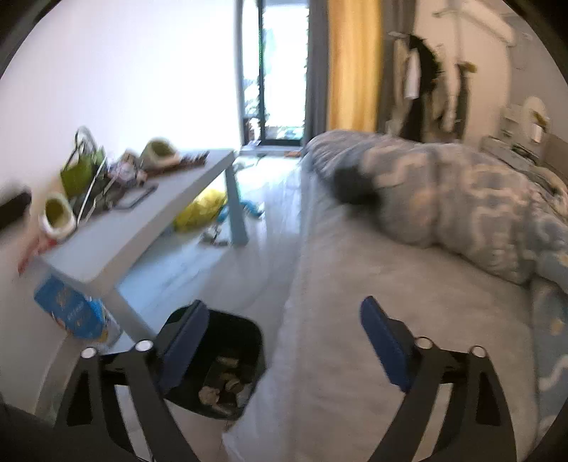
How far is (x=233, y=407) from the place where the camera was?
1.495 feet

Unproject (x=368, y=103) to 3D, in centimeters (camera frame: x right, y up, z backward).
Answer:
(72.1, 116.0, -148.6)

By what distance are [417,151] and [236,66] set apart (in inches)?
86.34

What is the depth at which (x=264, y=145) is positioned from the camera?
88.92 inches

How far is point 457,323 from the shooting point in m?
0.214

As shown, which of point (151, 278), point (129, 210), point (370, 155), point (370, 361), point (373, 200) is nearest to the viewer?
point (370, 361)

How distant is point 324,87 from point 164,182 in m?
1.585

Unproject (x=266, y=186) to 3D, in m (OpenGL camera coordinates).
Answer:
(-0.125, 0.396, -1.569)

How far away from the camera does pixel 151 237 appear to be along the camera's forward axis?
0.408m

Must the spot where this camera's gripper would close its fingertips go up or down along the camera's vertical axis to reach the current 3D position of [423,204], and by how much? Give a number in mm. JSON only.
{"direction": "up", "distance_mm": 92}

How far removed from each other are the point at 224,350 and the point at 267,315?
0.693 ft

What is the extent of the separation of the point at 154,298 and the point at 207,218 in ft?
1.775

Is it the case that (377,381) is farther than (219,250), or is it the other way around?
(219,250)

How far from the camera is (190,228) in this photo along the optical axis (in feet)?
3.742

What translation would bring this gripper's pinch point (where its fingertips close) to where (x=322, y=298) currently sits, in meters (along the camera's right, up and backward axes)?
(0.049, -0.039, -0.143)

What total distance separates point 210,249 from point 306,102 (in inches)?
57.69

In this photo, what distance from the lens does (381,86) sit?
1326 mm

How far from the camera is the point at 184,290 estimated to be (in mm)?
818

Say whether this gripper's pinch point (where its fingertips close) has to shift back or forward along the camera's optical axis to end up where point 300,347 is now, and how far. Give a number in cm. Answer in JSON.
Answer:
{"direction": "forward", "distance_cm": 9.6}

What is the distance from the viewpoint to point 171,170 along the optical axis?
2.010 ft

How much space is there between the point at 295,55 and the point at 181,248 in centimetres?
208.1

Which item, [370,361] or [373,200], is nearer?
[370,361]

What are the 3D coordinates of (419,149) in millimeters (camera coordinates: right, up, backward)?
(249, 166, -318)

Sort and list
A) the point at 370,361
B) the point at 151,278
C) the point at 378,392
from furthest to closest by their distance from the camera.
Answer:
the point at 151,278
the point at 370,361
the point at 378,392

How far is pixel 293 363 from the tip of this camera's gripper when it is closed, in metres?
0.129

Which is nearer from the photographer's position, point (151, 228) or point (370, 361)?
point (370, 361)

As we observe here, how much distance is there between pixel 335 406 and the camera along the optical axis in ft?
0.518
